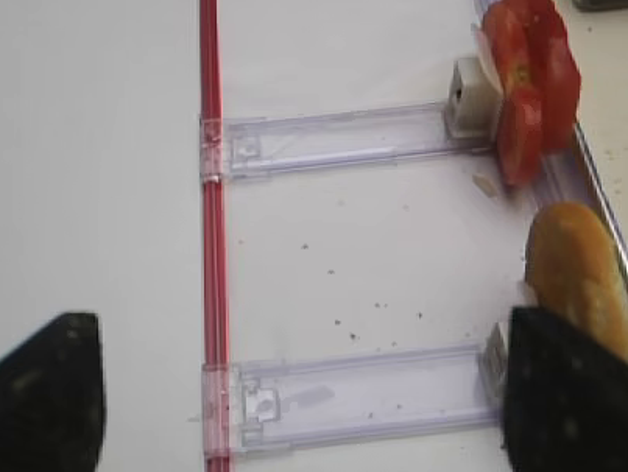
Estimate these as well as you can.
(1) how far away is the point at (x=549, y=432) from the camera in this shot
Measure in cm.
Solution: around 10.5 centimetres
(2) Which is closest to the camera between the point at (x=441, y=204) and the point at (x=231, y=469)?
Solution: the point at (x=231, y=469)
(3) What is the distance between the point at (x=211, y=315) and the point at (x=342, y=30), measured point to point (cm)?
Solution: around 19.2 centimetres
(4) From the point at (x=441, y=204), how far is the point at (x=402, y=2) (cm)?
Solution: around 14.5 centimetres
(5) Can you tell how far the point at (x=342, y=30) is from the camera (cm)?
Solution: around 44.5 centimetres
